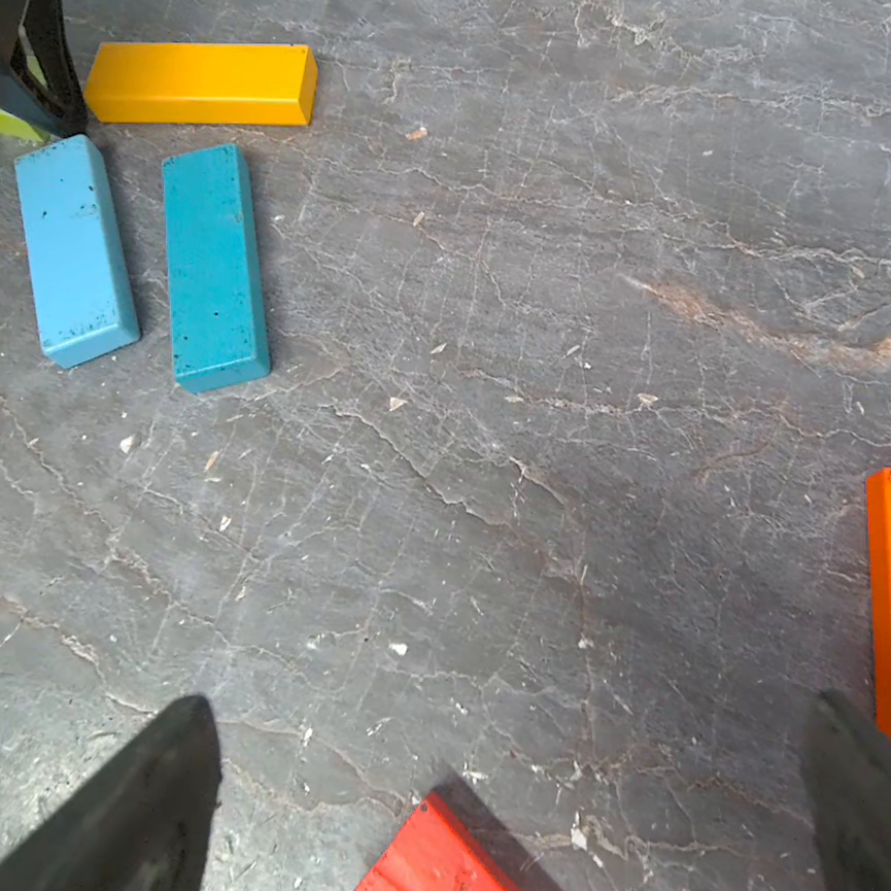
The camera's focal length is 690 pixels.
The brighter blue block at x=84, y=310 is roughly 3.4 centimetres across.
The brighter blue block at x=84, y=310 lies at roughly 25.0 centimetres from the camera.
